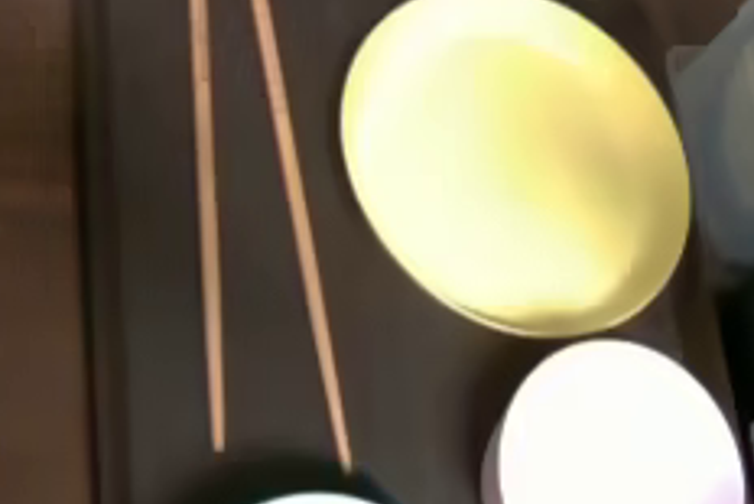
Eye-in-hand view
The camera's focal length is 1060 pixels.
The yellow plate — how wide is it in reality? Answer in a sentence.
=> Side to side, the width of the yellow plate is about 0.185 m.
